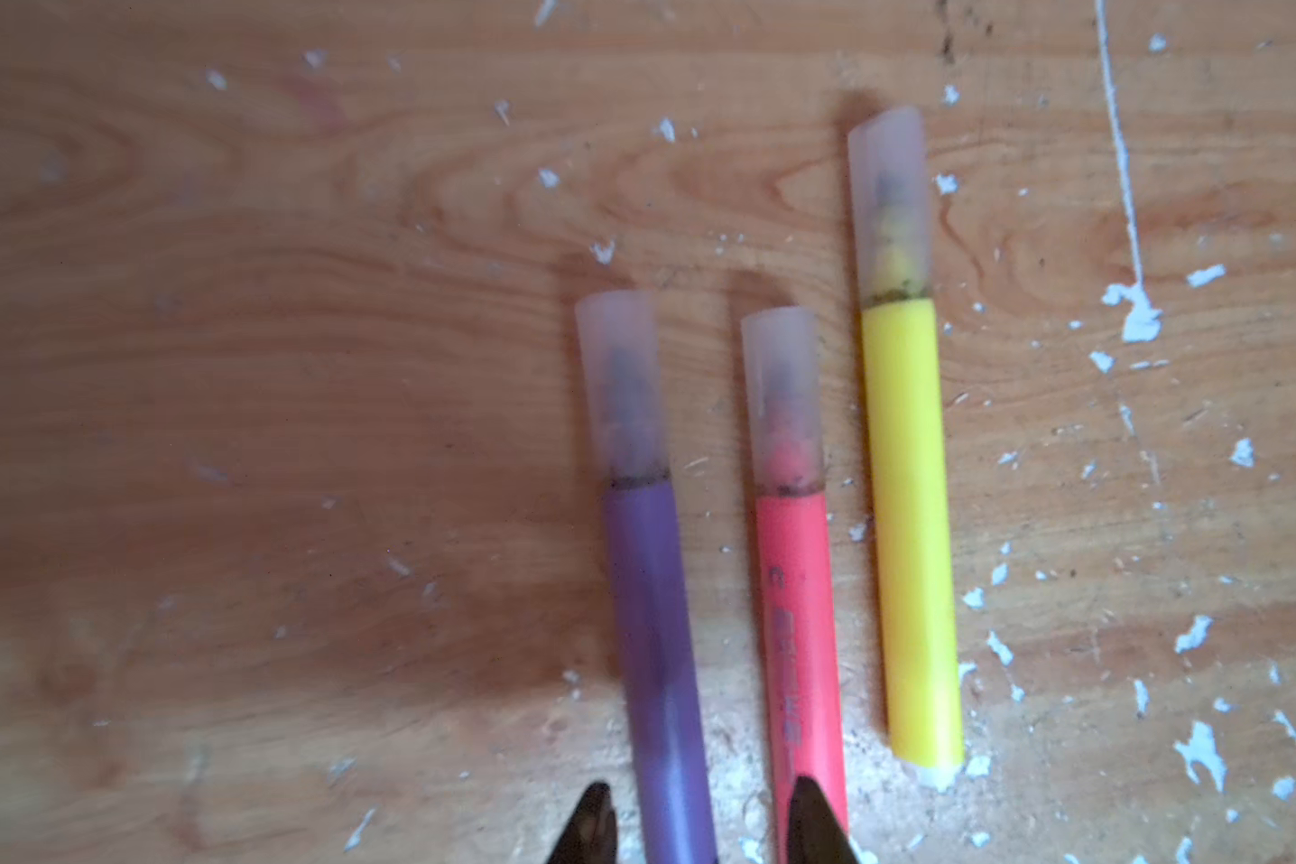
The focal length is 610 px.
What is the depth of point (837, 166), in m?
0.135
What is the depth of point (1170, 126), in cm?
14.7
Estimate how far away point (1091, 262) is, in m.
0.146
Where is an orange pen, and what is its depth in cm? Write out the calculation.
Location: (780, 346)
Edges: (761, 598), (833, 594)
Size in the image = √((833 − 761)² + (598 − 594)²) = 72 px
Real size ≈ 1.5 cm
Depth = focal length × real size ÷ size in the image = 610 × 1.5 ÷ 72 = 12.7 cm
